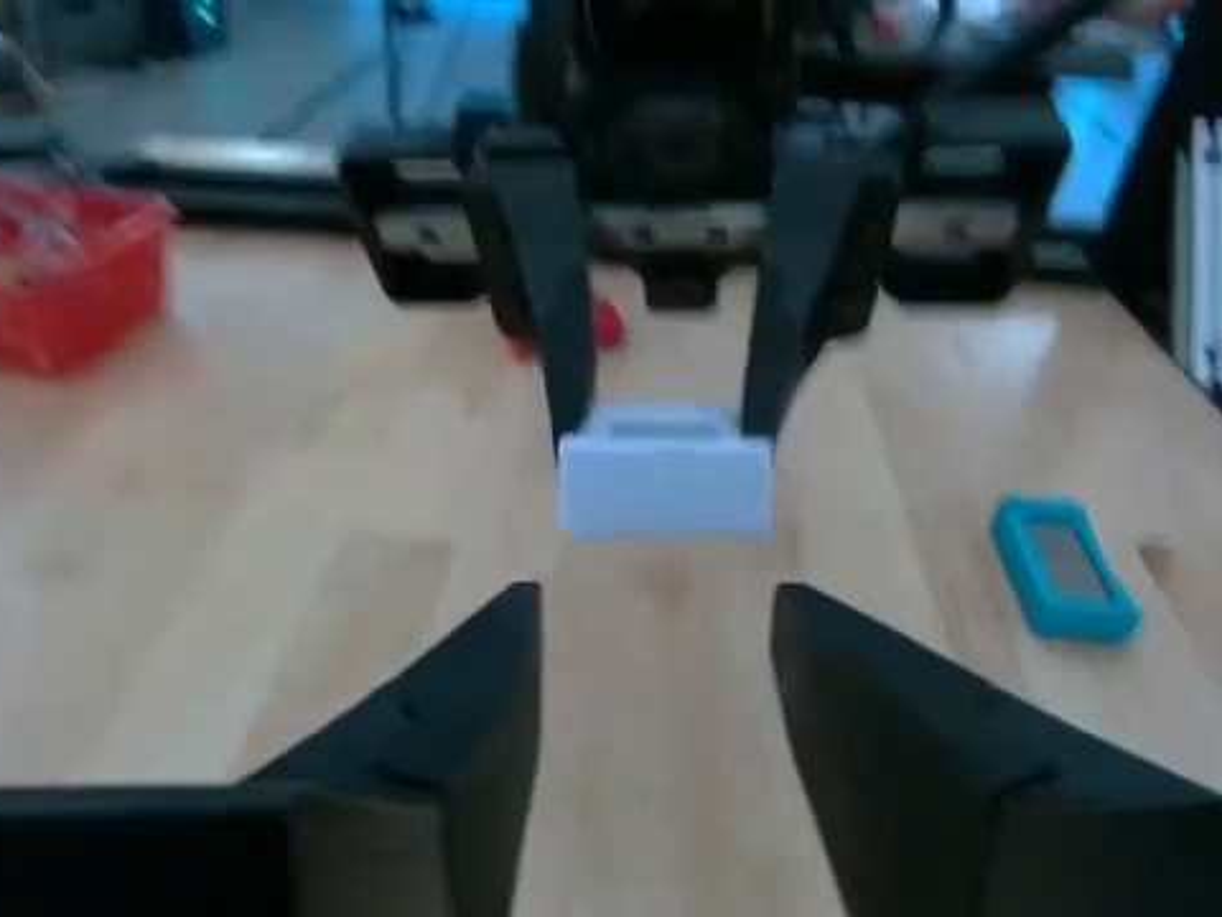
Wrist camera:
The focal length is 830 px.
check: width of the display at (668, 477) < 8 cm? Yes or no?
Yes.
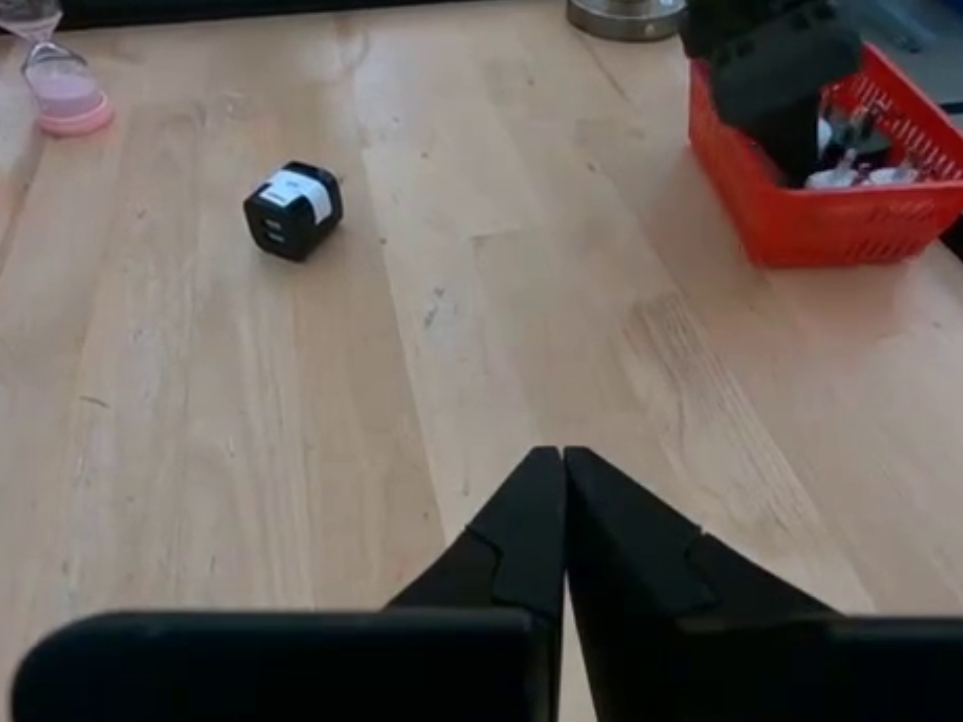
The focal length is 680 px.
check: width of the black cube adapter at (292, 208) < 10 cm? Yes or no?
Yes.
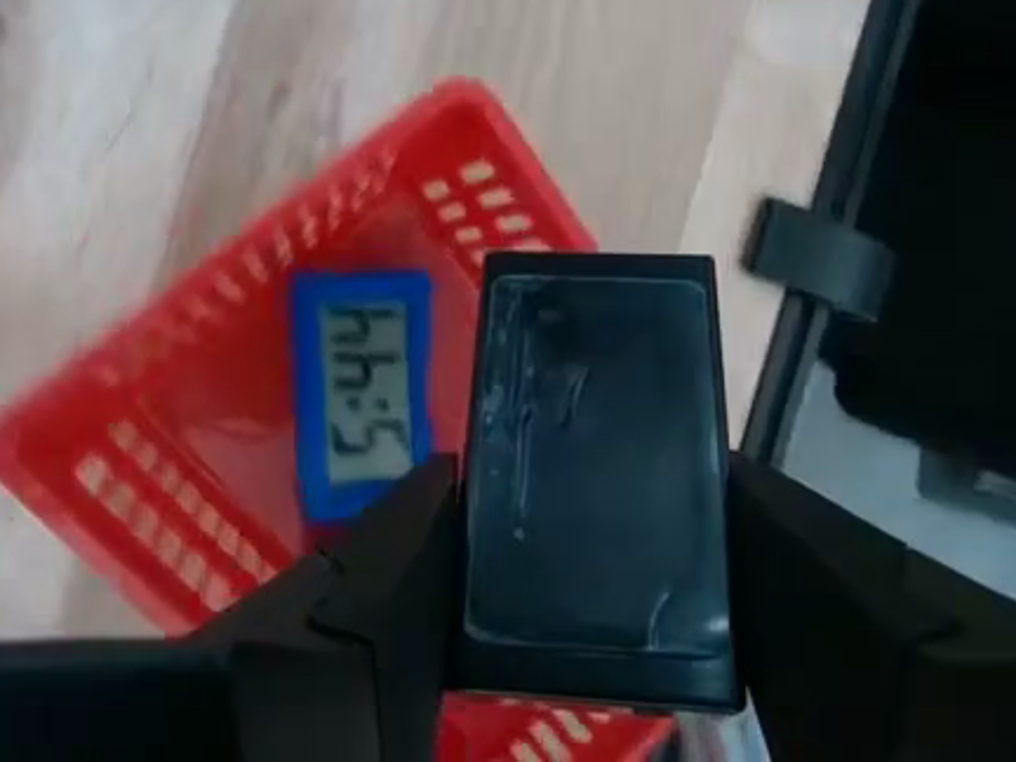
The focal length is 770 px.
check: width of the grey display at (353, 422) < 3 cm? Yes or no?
Yes.
